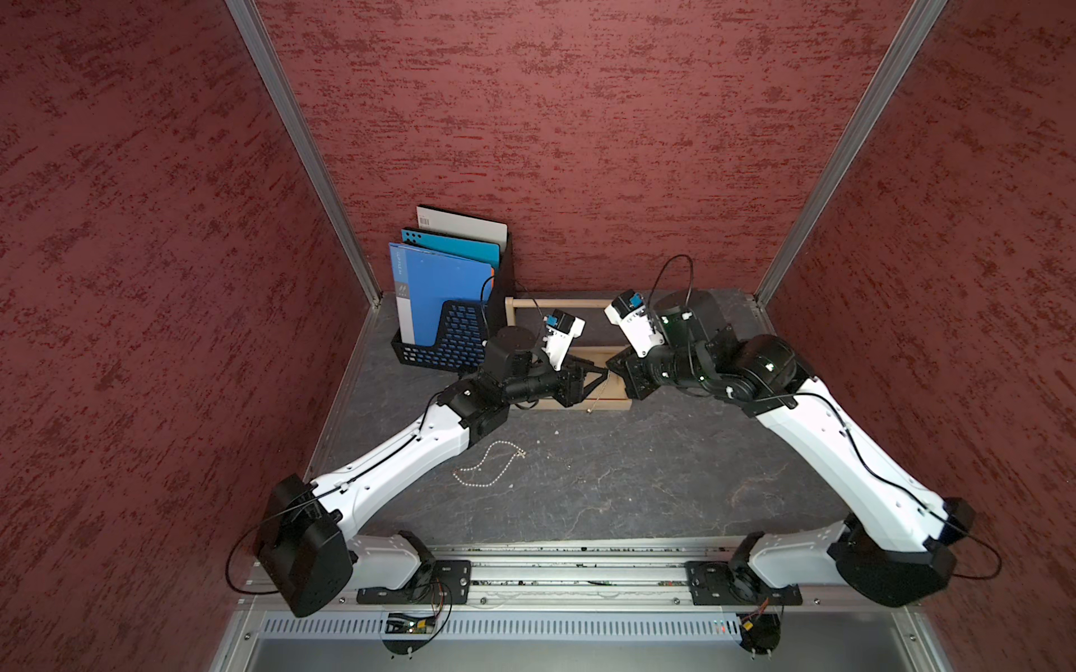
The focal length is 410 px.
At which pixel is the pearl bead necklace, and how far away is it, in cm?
(520, 453), 91.5 cm
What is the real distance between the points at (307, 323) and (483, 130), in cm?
59.0
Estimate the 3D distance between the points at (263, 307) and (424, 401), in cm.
39.5
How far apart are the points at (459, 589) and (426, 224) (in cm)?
80.2
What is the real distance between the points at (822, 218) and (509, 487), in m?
0.99
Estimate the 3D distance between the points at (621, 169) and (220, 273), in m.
0.82
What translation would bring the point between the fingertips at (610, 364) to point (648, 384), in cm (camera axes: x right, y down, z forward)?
4.2, 2.1, -9.1
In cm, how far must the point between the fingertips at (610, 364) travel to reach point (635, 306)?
14.1
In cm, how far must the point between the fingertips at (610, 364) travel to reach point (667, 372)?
14.7
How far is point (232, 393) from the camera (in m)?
0.71
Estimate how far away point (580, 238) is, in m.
1.11
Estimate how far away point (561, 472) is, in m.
0.89
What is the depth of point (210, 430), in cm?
67.1
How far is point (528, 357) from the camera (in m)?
0.58
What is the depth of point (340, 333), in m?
1.08
